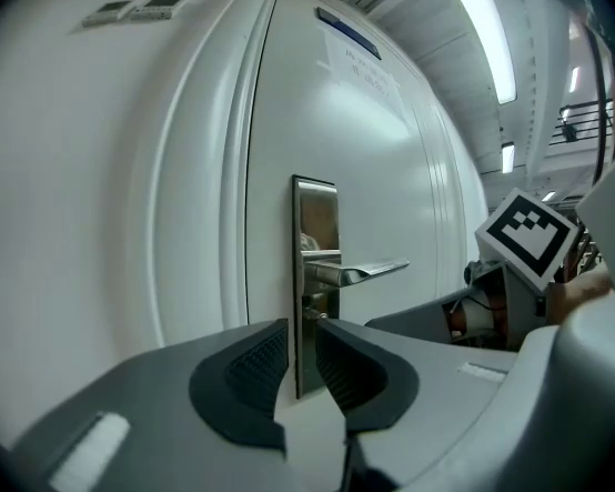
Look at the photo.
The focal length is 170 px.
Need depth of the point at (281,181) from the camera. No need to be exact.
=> About 197 mm from the camera.
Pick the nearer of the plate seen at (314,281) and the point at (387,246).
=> Pretty sure it's the plate seen at (314,281).
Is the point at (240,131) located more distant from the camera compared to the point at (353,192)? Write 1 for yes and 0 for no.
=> 0
